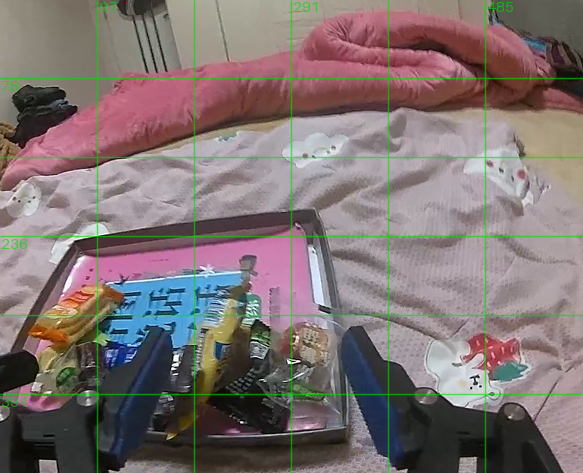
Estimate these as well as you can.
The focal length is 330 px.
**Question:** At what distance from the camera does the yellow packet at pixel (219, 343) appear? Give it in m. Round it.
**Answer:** 0.19 metres

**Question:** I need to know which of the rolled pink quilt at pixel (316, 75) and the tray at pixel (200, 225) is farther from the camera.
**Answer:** the rolled pink quilt

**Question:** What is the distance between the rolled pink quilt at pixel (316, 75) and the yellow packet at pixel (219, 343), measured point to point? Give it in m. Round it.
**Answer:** 0.67 metres

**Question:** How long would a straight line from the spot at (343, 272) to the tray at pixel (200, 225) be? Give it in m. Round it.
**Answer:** 0.16 metres

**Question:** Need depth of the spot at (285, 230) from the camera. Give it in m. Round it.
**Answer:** 0.35 metres

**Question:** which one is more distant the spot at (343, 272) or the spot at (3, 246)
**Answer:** the spot at (3, 246)

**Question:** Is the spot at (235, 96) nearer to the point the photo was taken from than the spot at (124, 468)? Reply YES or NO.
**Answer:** NO

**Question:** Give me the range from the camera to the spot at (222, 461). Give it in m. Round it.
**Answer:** 0.18 metres

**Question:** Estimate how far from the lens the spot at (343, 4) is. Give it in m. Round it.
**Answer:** 2.04 metres

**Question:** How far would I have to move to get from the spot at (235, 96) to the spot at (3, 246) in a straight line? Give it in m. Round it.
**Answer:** 0.57 metres

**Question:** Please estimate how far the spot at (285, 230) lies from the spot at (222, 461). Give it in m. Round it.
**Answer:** 0.23 metres

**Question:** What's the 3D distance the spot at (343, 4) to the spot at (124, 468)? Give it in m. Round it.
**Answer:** 2.78 metres

